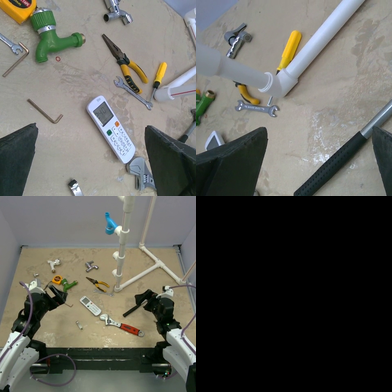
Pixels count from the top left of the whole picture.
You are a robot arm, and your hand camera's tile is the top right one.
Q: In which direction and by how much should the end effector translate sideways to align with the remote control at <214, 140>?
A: 21.9 centimeters to the left
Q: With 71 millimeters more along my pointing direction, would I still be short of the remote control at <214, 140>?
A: yes
